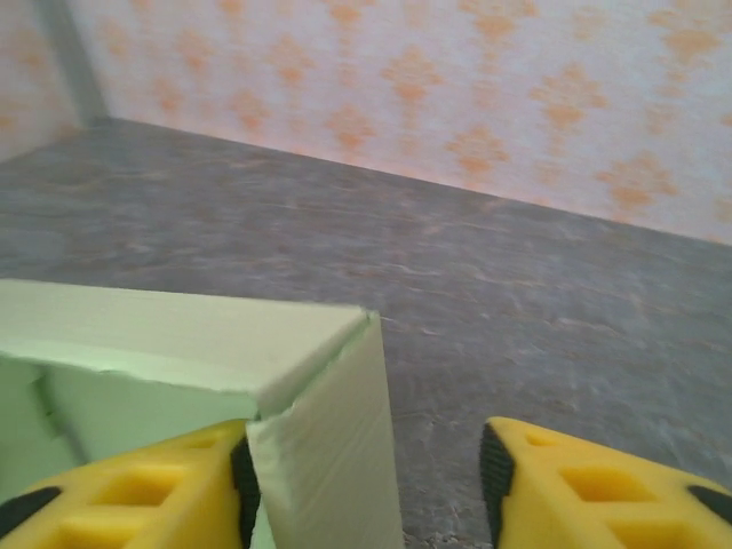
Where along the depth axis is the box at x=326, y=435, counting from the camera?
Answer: The depth is 0.086 m.
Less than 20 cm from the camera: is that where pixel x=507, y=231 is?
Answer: No.
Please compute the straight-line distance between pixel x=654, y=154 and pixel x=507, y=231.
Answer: Close to 0.133 m.
